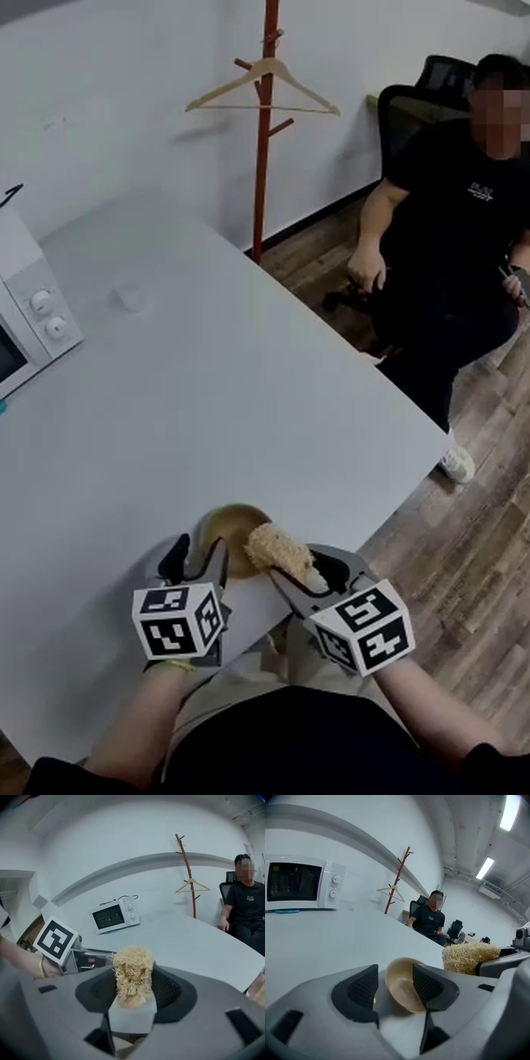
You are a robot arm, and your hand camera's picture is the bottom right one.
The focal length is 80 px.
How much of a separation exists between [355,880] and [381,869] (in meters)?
0.438

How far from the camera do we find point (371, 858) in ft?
2.543

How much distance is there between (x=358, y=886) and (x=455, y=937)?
3.788 metres

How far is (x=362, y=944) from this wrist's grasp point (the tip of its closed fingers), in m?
0.176

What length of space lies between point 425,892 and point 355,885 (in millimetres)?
2254

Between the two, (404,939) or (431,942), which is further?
(431,942)

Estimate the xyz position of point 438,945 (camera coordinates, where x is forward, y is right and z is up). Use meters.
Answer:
(0.458, 0.257, -0.113)

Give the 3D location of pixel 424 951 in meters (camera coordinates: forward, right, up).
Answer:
(0.334, 0.120, -0.109)

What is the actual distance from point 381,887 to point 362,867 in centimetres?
45.1

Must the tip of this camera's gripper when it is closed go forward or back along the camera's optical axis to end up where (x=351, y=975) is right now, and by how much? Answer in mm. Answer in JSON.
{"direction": "back", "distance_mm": 47}

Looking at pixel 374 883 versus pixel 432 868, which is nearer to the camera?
pixel 374 883

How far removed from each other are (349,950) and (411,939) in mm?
290

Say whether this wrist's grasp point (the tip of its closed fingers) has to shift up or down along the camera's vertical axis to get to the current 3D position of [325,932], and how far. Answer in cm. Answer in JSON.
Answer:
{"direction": "up", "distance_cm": 3.5}

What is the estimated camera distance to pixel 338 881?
11.91 inches

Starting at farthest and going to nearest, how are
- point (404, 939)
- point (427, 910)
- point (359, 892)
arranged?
point (427, 910), point (359, 892), point (404, 939)

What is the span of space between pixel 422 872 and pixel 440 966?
2.046 meters

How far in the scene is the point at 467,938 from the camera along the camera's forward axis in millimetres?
2400

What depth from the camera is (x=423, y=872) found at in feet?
5.382

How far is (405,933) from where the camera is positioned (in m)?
0.450

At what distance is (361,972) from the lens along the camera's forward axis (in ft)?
0.237

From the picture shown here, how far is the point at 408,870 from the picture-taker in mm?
1257

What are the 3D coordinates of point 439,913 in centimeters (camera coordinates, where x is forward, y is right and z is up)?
(108.4, 62.4, 20.6)

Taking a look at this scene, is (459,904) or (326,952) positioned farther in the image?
(459,904)

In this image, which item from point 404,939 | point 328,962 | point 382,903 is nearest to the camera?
point 328,962

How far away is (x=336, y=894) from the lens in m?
0.332

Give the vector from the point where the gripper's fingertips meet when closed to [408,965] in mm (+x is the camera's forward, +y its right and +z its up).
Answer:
(65, 20, -39)

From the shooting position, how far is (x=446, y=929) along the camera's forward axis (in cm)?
368.0
